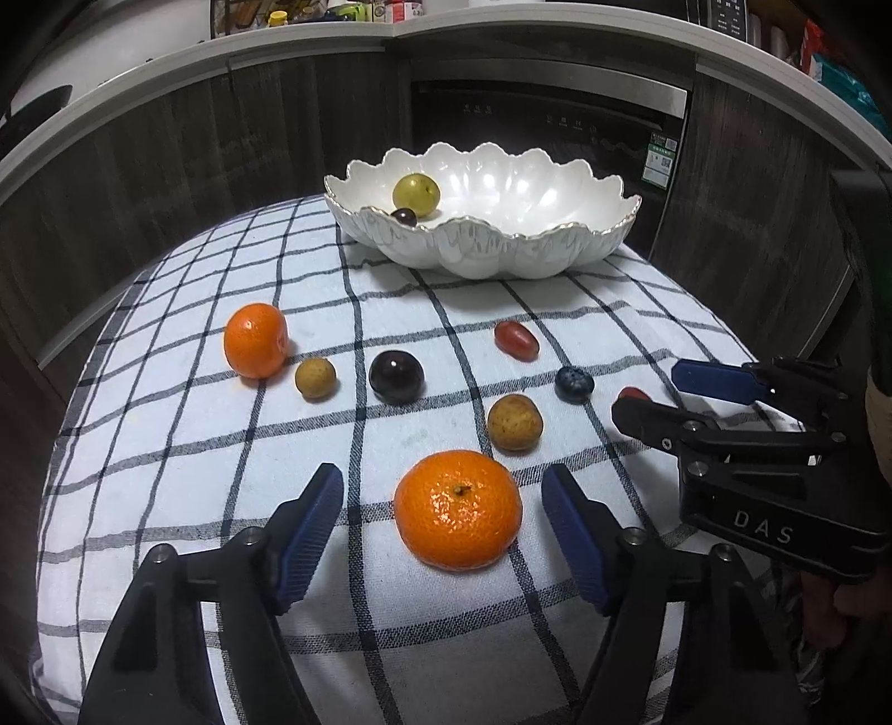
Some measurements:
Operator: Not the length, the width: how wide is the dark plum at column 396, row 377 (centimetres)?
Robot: 2.8 centimetres
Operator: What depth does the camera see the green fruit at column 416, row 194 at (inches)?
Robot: 11.9 inches
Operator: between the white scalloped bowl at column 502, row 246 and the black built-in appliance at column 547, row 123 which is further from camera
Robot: The black built-in appliance
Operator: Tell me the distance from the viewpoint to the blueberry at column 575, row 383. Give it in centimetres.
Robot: 17.0 centimetres
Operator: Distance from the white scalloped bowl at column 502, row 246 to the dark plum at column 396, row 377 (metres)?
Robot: 0.102 metres
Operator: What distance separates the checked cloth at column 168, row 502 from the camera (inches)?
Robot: 5.1 inches
